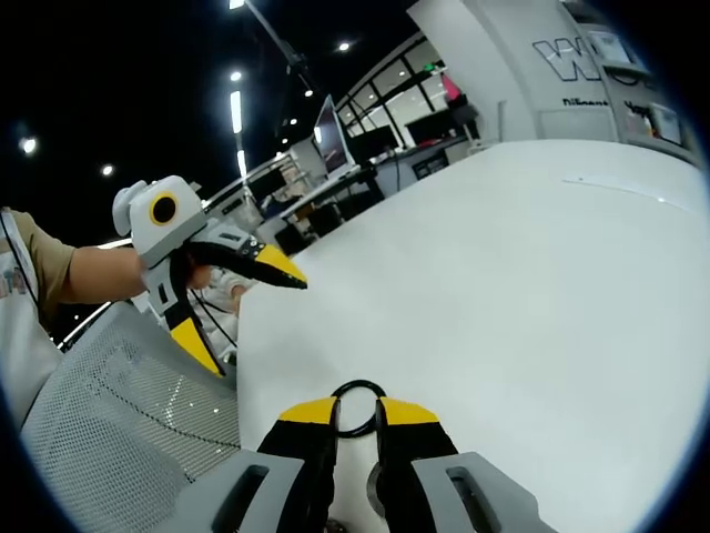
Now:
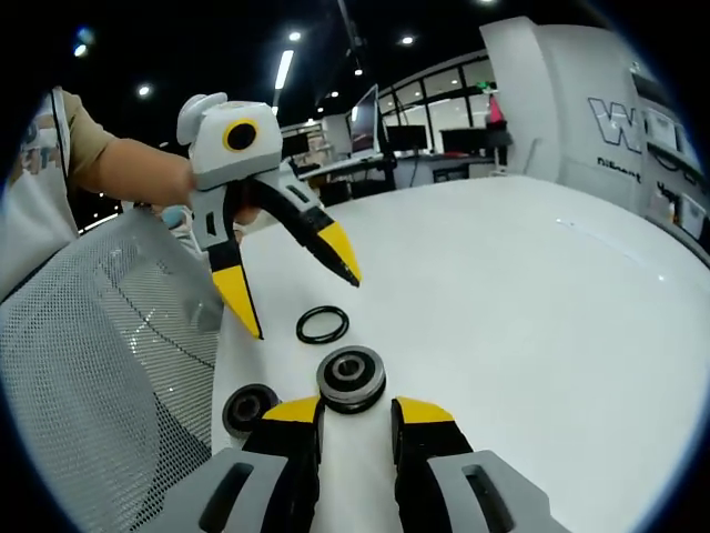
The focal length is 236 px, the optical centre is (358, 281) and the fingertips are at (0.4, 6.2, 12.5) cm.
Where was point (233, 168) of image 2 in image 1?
[169, 239]
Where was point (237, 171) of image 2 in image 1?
[174, 240]
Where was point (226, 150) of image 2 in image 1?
[157, 226]
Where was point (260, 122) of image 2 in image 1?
[174, 192]
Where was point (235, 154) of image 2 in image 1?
[166, 227]
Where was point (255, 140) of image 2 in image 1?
[177, 208]
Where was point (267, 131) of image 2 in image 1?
[184, 197]
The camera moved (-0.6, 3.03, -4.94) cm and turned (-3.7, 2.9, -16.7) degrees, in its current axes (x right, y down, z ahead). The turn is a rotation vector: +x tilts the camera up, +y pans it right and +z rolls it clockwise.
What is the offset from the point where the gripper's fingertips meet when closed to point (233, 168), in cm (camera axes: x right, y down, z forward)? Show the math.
Match in image 1: (169, 239)
Lens distortion: too large to triangulate
Estimated depth ≈ 14.7 cm
Right of the camera ≈ -9.5 cm
Down from the camera ≈ -8.6 cm
Offset = (right, down, depth) - fingertips = (-9.5, -8.6, 14.7) - (0.4, 6.2, 12.5) = (-9.9, -14.8, 2.2) cm
Would the fingertips close on that exact spot? no
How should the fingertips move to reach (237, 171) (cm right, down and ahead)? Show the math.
Match in image 1: (174, 240)
Lens distortion: too large to triangulate
Estimated depth ≈ 15.4 cm
Right of the camera ≈ -9.5 cm
Down from the camera ≈ -8.6 cm
Offset = (right, down, depth) - fingertips = (-9.5, -8.6, 15.4) - (0.4, 6.2, 12.5) = (-9.9, -14.8, 2.9) cm
Would the fingertips close on that exact spot? no
